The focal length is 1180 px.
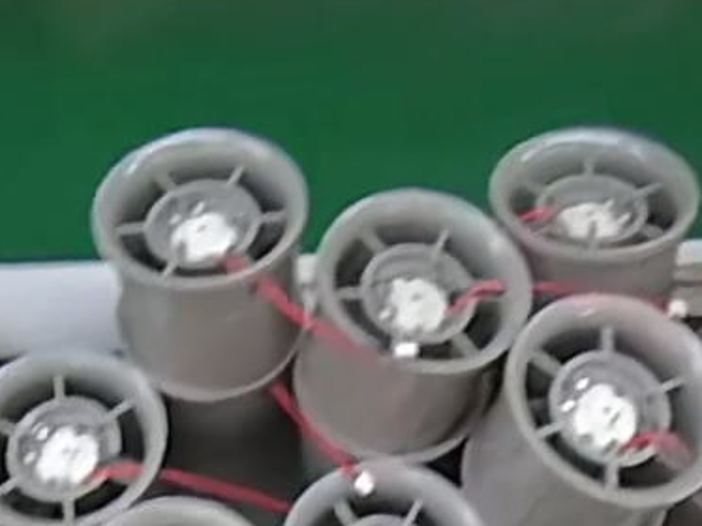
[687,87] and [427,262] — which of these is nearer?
[427,262]

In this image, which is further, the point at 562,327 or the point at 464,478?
the point at 464,478

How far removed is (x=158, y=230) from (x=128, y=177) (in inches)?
0.67

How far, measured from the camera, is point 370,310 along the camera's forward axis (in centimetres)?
31.3

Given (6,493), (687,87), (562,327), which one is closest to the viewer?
(562,327)

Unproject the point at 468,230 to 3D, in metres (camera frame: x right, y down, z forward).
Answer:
(0.032, -0.009, 0.322)

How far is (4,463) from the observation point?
1.089ft

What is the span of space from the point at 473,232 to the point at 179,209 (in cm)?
8.2

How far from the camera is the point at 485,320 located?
12.58 inches

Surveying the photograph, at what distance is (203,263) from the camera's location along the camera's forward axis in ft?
1.035

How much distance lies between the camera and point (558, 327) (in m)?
0.296

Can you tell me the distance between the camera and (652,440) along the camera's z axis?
0.300 m

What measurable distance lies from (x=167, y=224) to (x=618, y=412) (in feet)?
0.430

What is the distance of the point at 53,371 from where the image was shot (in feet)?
1.134

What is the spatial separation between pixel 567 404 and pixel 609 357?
18 mm

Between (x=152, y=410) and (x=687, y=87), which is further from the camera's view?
(x=687, y=87)

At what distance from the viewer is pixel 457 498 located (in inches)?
12.98

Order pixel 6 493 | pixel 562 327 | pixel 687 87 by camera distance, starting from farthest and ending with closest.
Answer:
1. pixel 687 87
2. pixel 6 493
3. pixel 562 327

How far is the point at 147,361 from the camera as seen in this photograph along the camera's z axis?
0.339m

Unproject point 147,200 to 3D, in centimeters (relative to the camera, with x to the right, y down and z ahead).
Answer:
(-5.7, -1.7, 32.7)

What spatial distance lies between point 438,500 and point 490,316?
0.055 metres

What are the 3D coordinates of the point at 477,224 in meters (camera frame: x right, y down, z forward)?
(0.034, -0.010, 0.320)

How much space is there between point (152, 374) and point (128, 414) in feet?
0.046
